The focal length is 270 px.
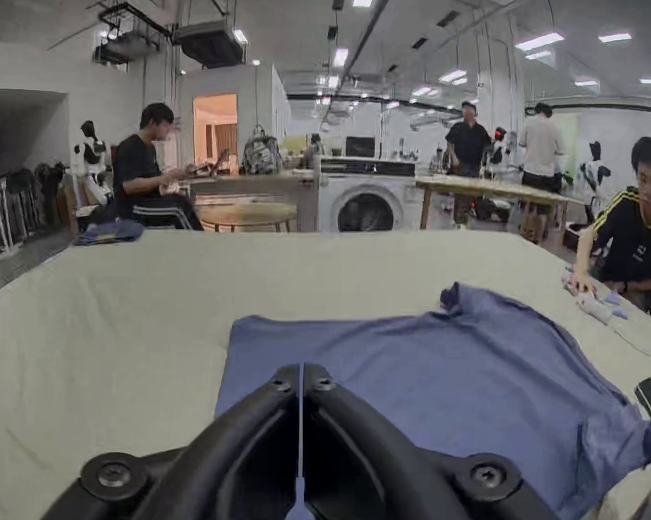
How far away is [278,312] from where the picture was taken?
20.95 inches

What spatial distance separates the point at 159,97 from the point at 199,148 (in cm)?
171.6

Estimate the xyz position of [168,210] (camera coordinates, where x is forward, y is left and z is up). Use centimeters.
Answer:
(142.5, 95.3, 29.6)

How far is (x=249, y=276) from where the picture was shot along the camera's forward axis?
668mm

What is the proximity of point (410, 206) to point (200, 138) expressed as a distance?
6189 millimetres

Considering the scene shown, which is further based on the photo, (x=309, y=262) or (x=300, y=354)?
(x=309, y=262)

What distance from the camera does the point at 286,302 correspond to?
568mm

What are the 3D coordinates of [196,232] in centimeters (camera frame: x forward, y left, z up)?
(99.9, 52.2, 11.0)

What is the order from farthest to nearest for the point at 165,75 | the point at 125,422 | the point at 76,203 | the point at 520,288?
the point at 165,75, the point at 76,203, the point at 520,288, the point at 125,422

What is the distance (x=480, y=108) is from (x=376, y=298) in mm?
7316

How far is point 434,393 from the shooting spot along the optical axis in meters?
0.352

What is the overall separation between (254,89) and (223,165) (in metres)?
4.878

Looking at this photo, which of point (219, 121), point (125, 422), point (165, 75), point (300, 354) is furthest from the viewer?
point (219, 121)

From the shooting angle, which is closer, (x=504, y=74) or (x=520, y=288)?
(x=520, y=288)

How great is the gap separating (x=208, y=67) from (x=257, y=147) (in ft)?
18.108

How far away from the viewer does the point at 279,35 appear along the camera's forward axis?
616.0 cm

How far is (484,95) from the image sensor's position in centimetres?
515.6

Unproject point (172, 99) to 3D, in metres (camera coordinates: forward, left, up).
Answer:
(4.742, 3.467, 3.734)

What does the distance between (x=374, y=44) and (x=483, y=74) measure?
3738 mm

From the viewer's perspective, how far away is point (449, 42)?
5217mm

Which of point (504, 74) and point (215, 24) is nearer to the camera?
point (215, 24)

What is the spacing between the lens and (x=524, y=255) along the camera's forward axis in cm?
89.0

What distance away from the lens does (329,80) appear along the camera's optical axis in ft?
23.249
